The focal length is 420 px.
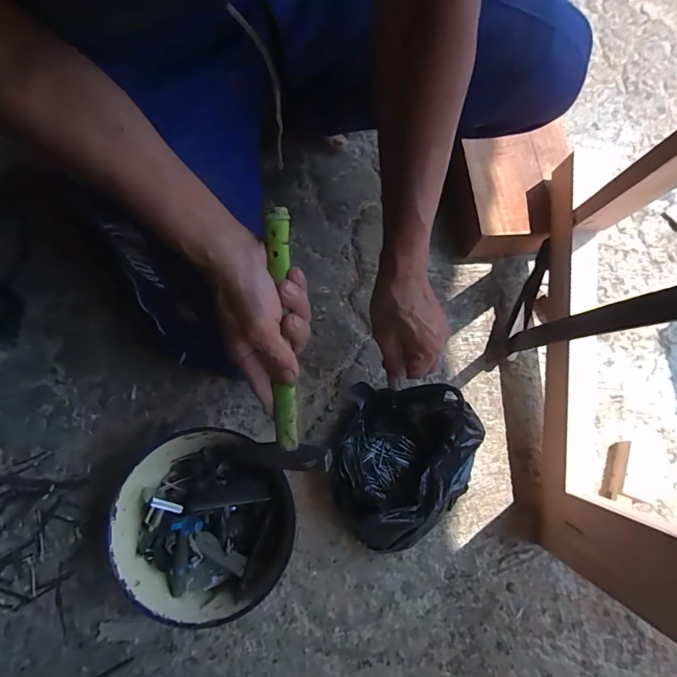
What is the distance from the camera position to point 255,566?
439 mm

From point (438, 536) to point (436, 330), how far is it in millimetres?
263

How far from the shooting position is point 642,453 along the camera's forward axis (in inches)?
21.59

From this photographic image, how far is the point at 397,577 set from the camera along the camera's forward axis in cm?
49.4

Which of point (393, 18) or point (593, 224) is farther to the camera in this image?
point (593, 224)

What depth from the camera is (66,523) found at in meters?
0.492

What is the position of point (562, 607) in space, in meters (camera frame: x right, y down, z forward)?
(0.262, 0.315, 0.494)

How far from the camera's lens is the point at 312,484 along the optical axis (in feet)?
1.687

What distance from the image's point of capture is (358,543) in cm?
50.4

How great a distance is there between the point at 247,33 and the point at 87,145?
0.182 metres

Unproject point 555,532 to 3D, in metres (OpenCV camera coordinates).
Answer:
(0.243, 0.217, 0.473)

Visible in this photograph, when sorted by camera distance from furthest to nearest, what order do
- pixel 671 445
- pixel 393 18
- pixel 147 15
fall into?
1. pixel 671 445
2. pixel 147 15
3. pixel 393 18

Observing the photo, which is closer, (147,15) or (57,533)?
(147,15)

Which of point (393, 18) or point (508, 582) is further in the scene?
point (508, 582)

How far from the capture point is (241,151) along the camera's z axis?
426mm

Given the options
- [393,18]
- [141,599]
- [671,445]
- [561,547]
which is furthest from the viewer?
[671,445]

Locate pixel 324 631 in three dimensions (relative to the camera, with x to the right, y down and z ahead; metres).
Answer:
(-0.016, 0.330, 0.477)

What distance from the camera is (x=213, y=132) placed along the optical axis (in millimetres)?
414

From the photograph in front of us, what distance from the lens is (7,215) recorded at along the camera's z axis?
589 mm

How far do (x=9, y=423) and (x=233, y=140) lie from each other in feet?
1.449

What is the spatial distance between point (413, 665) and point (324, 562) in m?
0.144

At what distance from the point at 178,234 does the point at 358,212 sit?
1.130 feet

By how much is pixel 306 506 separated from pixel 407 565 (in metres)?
0.137
